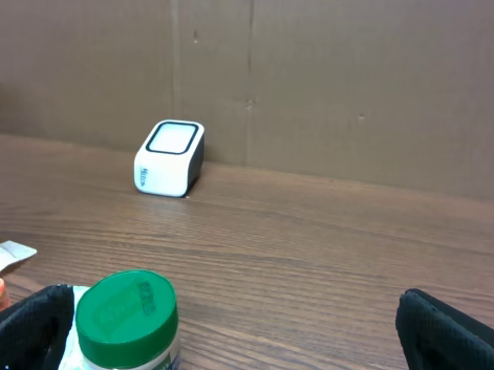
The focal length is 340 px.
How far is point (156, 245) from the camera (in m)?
0.42
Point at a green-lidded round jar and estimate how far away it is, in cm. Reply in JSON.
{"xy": [126, 310], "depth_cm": 22.3}
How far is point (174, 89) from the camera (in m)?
0.63
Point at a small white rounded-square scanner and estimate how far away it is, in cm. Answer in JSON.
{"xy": [170, 155], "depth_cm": 52.5}
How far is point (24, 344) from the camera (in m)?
0.08
